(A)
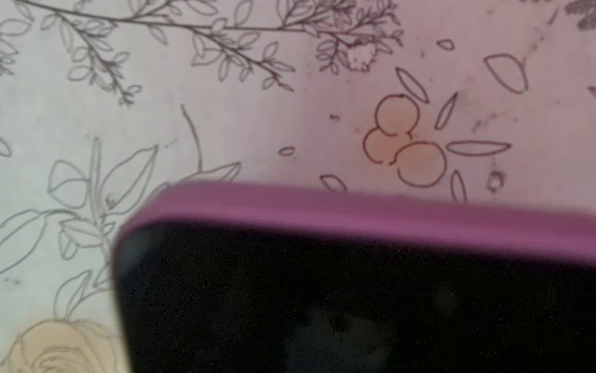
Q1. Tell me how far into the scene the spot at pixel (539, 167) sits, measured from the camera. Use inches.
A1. It's 3.5 in away.

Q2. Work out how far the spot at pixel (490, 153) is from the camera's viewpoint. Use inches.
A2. About 3.5 in.

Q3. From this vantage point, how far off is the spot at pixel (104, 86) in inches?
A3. 4.2 in from the camera.

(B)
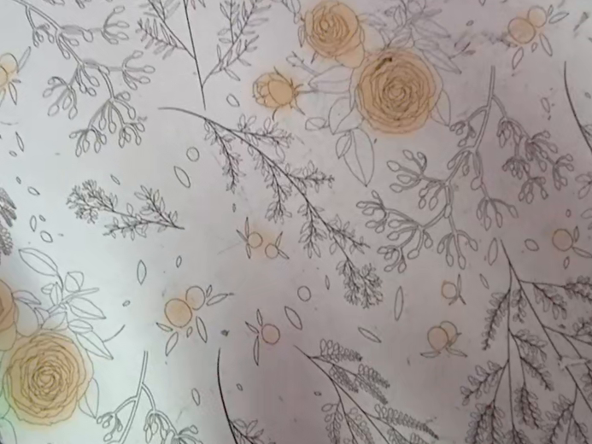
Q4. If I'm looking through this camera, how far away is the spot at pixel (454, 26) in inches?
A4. Depth: 11.6 in.

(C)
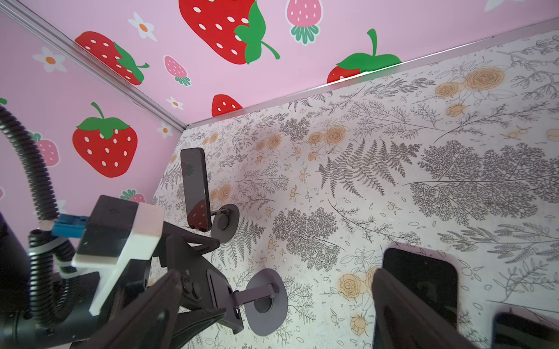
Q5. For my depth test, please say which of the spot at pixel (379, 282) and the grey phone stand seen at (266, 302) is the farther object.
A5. I think the grey phone stand seen at (266, 302).

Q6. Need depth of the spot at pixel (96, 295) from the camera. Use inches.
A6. About 6.2 in.

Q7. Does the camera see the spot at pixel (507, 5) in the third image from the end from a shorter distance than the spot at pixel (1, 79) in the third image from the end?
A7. yes

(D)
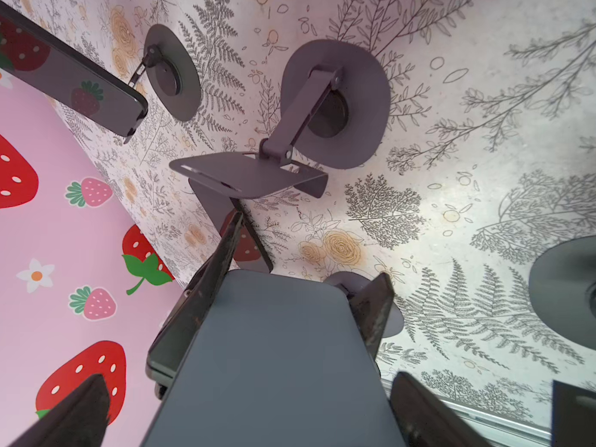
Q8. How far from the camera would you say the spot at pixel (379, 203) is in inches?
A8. Roughly 9.4 in.

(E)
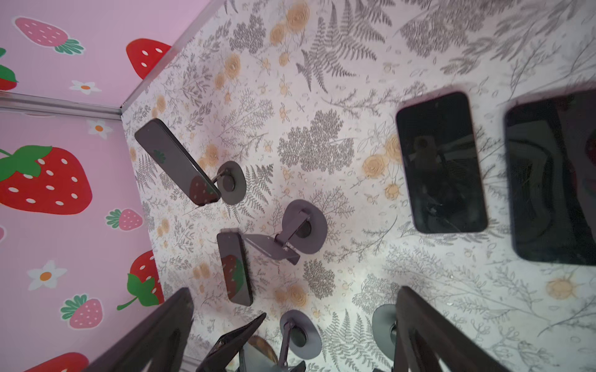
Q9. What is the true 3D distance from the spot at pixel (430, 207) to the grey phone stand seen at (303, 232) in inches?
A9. ~7.2 in

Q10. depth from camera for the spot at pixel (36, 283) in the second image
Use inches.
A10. Roughly 9.8 in.

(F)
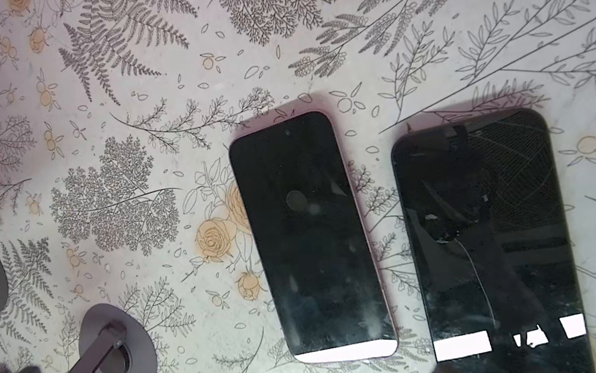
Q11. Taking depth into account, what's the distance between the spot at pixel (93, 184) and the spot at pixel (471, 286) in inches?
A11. It comes to 10.8 in.

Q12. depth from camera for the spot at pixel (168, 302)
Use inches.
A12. That's 11.8 in.

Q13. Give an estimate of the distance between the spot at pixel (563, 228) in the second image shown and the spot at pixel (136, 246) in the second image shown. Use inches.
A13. Close to 7.6 in.

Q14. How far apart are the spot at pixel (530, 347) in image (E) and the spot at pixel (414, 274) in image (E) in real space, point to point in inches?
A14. Best guess: 4.7 in.

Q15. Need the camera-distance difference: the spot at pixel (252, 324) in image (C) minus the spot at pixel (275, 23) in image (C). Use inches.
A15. Roughly -3.0 in.

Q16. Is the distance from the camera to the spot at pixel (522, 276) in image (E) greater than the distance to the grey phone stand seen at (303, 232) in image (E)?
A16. no

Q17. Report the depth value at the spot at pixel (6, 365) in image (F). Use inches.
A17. Roughly 14.6 in from the viewpoint.

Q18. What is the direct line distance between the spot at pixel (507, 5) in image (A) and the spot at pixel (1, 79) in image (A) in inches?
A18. ~4.1 in

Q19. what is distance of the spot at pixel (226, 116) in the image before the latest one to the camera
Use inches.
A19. 16.6 in.

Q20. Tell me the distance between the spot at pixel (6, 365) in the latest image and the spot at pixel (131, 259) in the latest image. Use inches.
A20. Around 8.6 in, point to point.

